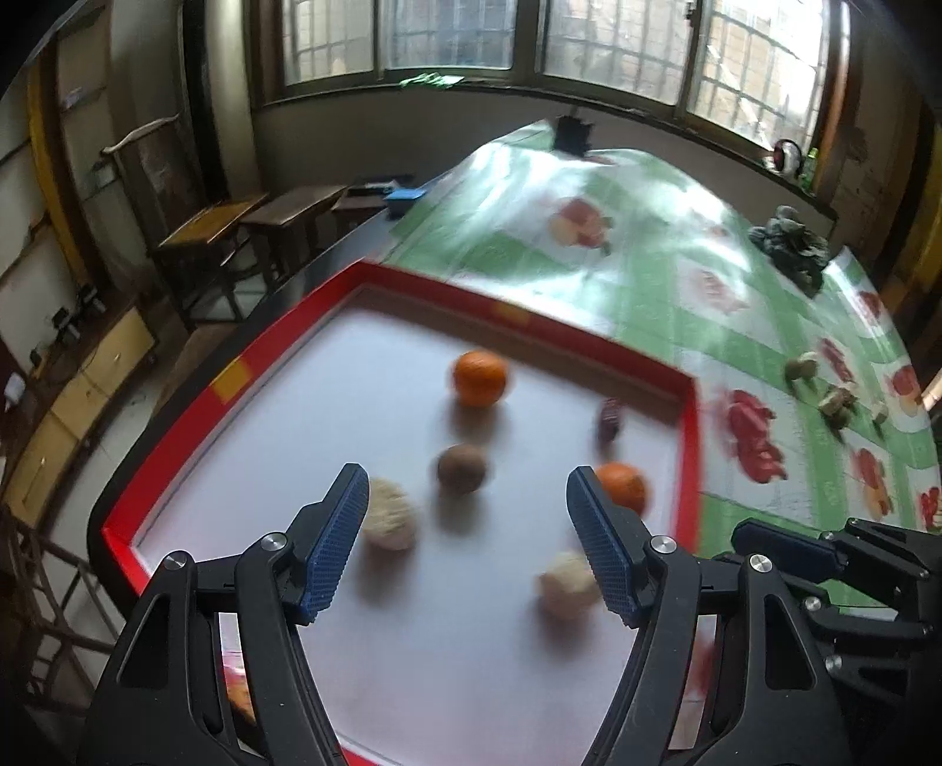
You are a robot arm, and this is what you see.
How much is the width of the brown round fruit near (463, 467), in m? Roughly 0.023 metres
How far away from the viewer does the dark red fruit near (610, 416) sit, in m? Roughly 0.195 metres
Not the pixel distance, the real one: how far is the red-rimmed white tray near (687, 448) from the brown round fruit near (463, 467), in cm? Roughly 13.5 centimetres
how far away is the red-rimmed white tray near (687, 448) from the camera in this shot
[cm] Roughly 18.4 centimetres
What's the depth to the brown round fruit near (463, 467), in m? Roughly 0.159 metres
